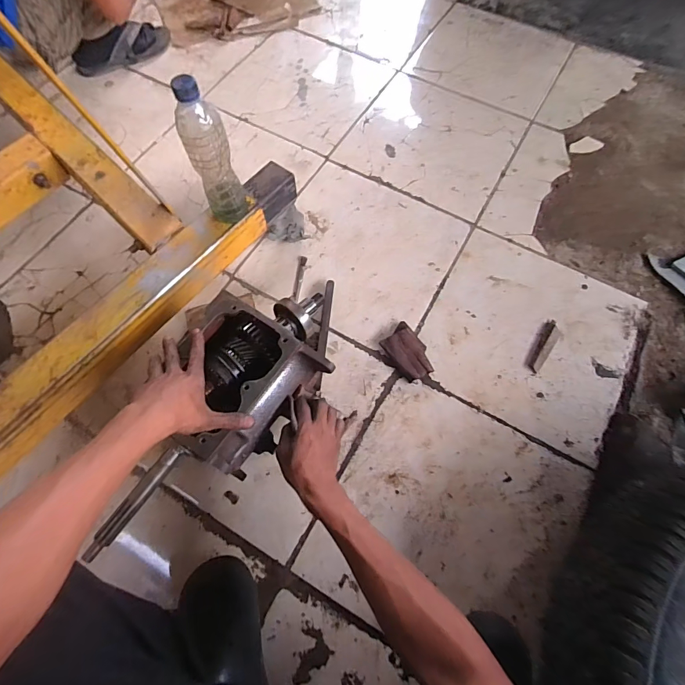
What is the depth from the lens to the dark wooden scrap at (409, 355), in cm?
76.1
